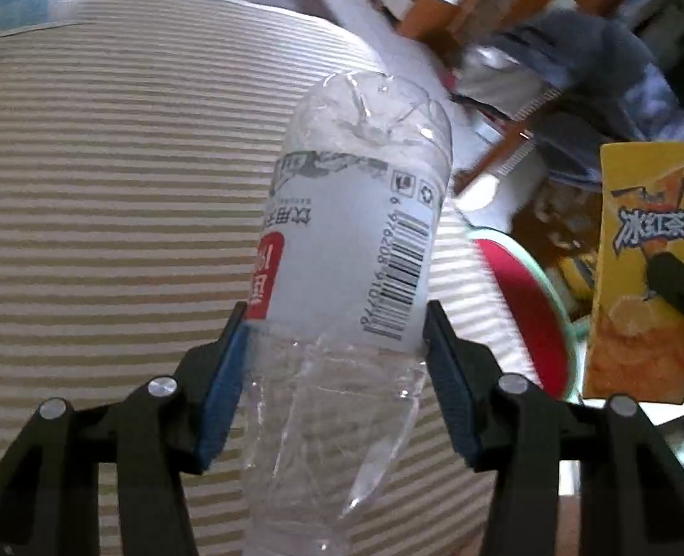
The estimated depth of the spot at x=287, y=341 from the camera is nine centimetres.
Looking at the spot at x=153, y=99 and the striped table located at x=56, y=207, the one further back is the spot at x=153, y=99.
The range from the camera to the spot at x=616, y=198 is fifteen centimetres.
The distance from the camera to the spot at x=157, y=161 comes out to twenty-one centimetres.
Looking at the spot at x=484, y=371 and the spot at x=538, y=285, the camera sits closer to the spot at x=484, y=371.
